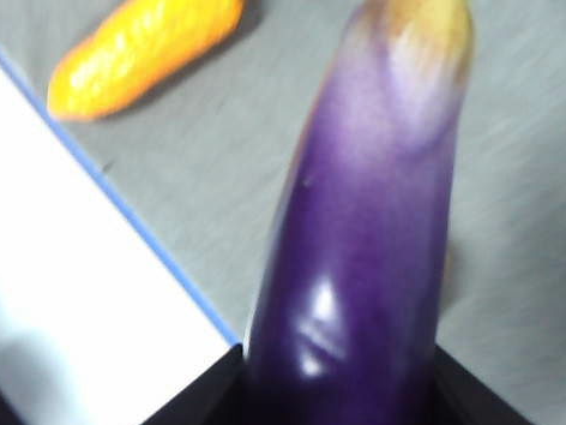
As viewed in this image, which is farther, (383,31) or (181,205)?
(181,205)

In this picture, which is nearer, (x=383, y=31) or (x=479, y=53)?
(x=383, y=31)

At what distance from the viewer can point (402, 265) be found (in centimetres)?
9.0

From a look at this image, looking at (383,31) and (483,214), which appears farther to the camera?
(483,214)

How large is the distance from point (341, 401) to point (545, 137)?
303 mm

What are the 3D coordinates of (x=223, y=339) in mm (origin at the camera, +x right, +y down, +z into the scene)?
(-38, 80, 345)

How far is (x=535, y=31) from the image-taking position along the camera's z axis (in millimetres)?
337

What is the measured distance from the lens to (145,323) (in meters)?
0.352

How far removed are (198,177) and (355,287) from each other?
279mm

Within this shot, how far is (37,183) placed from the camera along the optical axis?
36.8 cm

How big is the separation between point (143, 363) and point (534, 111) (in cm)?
29.5

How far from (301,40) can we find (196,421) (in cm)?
30.7

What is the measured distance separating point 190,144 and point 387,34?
0.887ft

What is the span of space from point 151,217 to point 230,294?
7.1cm

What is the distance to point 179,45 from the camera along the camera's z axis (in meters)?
0.334

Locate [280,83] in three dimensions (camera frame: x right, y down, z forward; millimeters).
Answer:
(-2, -84, 355)

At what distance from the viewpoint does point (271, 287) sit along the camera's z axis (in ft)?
0.309

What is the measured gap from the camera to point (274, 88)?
13.99 inches

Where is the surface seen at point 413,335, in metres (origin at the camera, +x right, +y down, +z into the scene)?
(0.022, 0.021, 0.090)

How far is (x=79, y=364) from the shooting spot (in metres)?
0.354

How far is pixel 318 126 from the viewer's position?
100 millimetres
